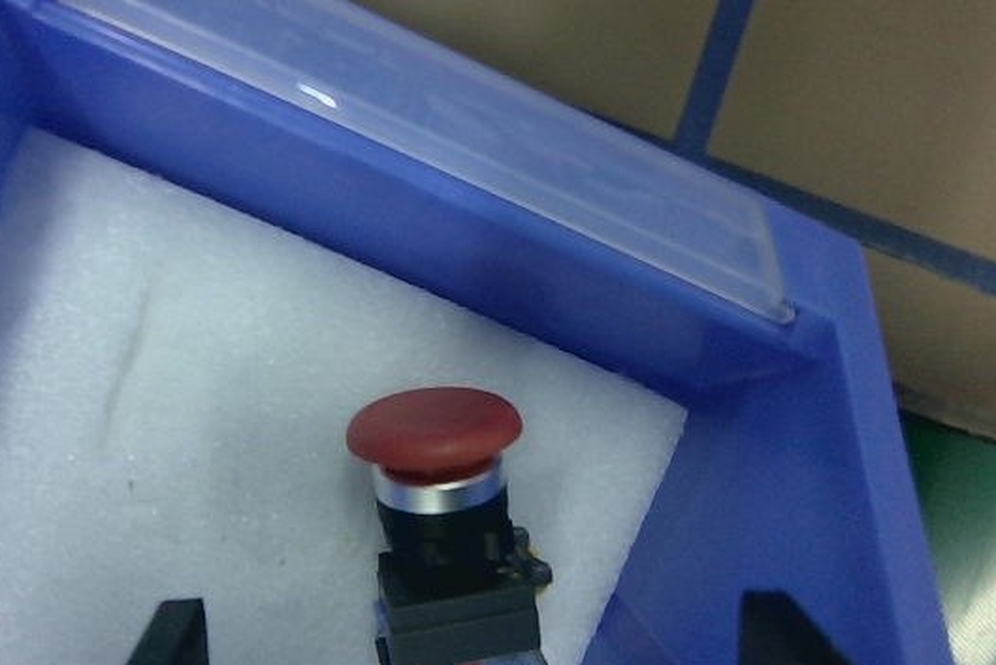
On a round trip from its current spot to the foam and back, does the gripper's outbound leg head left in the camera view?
yes
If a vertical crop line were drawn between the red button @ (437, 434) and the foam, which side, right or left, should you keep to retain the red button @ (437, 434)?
right
